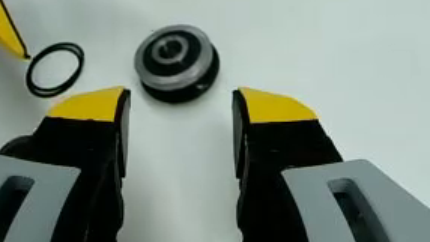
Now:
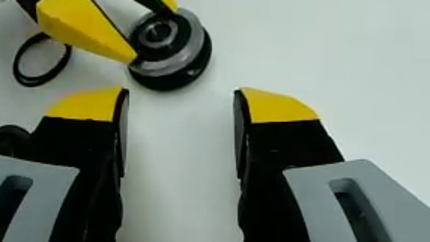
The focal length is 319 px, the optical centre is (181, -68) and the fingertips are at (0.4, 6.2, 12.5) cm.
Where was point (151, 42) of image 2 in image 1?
[163, 58]
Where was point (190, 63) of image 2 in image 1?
[200, 78]
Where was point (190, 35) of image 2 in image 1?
[200, 52]
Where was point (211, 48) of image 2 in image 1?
[219, 64]
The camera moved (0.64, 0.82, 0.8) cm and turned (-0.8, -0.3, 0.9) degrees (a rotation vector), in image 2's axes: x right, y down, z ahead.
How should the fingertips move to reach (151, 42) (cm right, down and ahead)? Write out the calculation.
Same point in image 1: (163, 58)
Lens distortion: small
With the camera's turn undone = (163, 58) rotated by (0.8, 0.3, -0.9) degrees = (167, 53)
Parallax in x = 167 - 151 = 16 px
Pixels from centre = 167 - 181 = -14 px
Depth = (focal length * move right - pixels from centre * move ahead) / parallax = (319 * 0.64 - (-14) * 0.8) / 16 = (204.16 - (-11.2)) / 16 = 215.36 / 16 = 13.5 cm
Right of the camera: about -1.3 cm
Down from the camera: about 4.8 cm
From the fingertips = (right, down, depth) - fingertips = (-1.3, 4.8, 13.5) - (0.4, 6.2, 12.5) = (-1.7, -1.4, 1.0) cm
Would closing now pinch that exact spot? maybe
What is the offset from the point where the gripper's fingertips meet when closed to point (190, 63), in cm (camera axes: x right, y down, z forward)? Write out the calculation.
Same point in image 1: (200, 78)
Lens distortion: large, but it mostly cancels out here
With the camera's turn undone = (200, 78) rotated by (0.8, 0.3, -0.9) degrees = (204, 72)
Parallax in x = 204 - 190 = 14 px
Pixels from centre = 204 - 181 = 23 px
Depth = (focal length * move right - pixels from centre * move ahead) / parallax = (319 * 0.64 - 23 * 0.8) / 14 = (204.16 - 18.4) / 14 = 185.76 / 14 = 13.3 cm
Right of the camera: about 0.4 cm
Down from the camera: about 5.8 cm
From the fingertips = (right, down, depth) - fingertips = (0.4, 5.8, 13.3) - (0.4, 6.2, 12.5) = (0.0, -0.4, 0.8) cm
Would closing now pinch that exact spot? maybe
